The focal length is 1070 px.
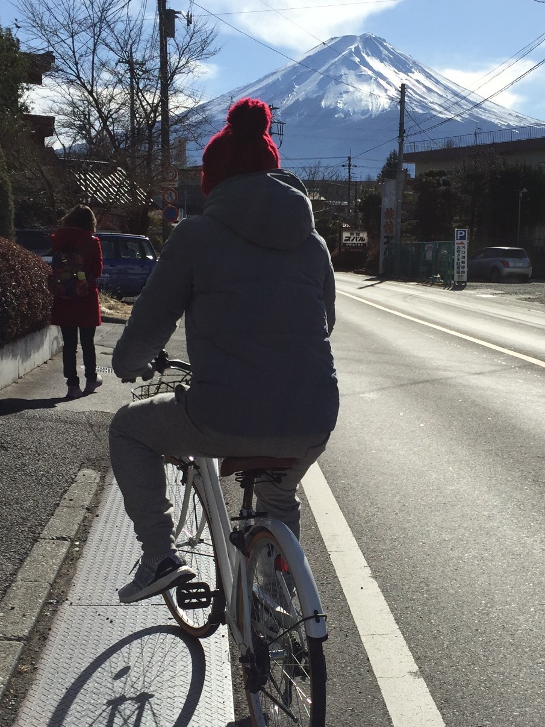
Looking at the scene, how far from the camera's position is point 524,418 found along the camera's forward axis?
9.81 meters

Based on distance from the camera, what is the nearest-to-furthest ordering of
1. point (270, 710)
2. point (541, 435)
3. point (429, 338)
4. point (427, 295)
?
point (270, 710) → point (541, 435) → point (429, 338) → point (427, 295)

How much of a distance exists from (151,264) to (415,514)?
1789 centimetres

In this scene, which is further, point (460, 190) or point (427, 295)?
point (460, 190)

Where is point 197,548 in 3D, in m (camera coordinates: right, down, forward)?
(-0.30, 0.73, 4.18)

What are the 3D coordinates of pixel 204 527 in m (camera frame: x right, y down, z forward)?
(-0.26, 0.64, 4.13)

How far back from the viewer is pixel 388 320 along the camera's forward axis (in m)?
22.3

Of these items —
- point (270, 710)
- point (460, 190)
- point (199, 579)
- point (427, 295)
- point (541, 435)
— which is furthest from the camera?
point (460, 190)

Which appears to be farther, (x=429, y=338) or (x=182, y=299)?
(x=429, y=338)

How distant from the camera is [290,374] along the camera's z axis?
10.5 ft

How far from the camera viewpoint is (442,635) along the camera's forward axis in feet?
14.2

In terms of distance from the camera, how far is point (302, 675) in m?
3.00

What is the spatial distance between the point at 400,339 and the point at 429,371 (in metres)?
4.52

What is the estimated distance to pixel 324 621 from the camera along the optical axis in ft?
9.24

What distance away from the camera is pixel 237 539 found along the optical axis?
3437 mm

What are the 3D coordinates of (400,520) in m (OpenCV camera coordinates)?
(0.76, 0.92, 6.23)

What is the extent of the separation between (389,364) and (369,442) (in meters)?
5.61

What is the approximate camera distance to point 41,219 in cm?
3849

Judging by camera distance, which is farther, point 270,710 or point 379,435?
point 379,435

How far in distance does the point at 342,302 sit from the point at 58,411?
67.2 feet

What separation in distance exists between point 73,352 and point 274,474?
7.29m

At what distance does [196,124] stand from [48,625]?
31.7 meters

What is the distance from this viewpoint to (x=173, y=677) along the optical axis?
12.8 ft
